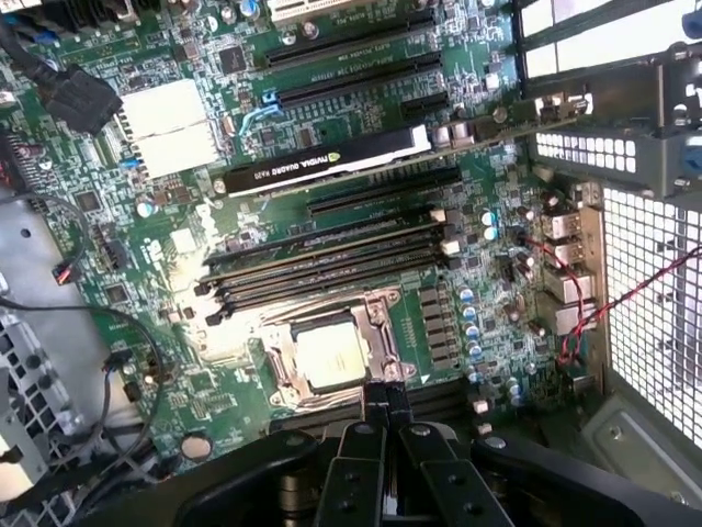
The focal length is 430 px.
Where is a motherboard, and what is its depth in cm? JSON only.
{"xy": [330, 235], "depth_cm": 25.0}
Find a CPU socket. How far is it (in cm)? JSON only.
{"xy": [330, 345], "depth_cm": 27.9}
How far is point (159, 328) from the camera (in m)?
0.28
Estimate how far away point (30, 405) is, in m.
0.29
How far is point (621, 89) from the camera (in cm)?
15.9
